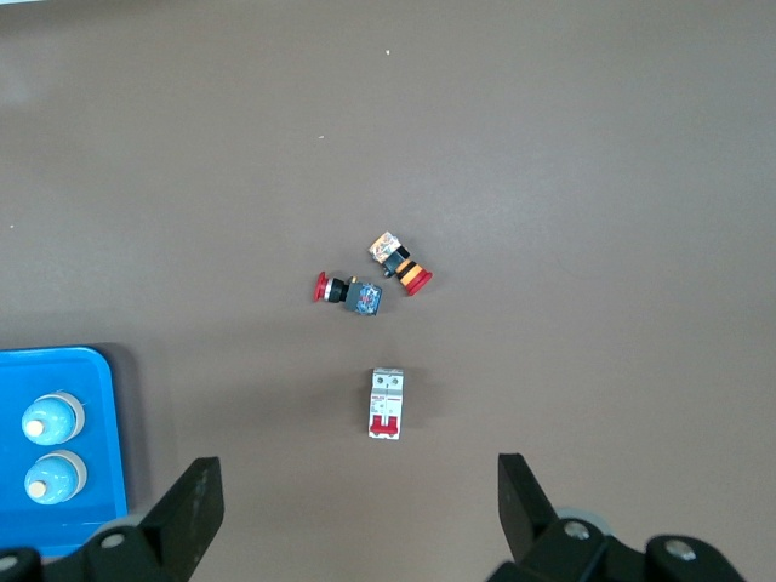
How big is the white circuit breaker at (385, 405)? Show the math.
Actual span ≈ 7.9 cm
Edges: (383, 438), (388, 368)
Span in pixels = √((388 - 383)² + (438 - 368)²) = 70 px
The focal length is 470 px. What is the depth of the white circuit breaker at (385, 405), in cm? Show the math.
Distance = focal length × actual span / span in pixels = 470 × 7.9 / 70 = 53.0 cm
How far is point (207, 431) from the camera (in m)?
0.599
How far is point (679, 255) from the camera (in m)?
0.567
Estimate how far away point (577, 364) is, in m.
0.582
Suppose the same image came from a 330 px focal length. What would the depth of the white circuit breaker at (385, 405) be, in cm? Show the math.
Distance = focal length × actual span / span in pixels = 330 × 7.9 / 70 = 37.2 cm
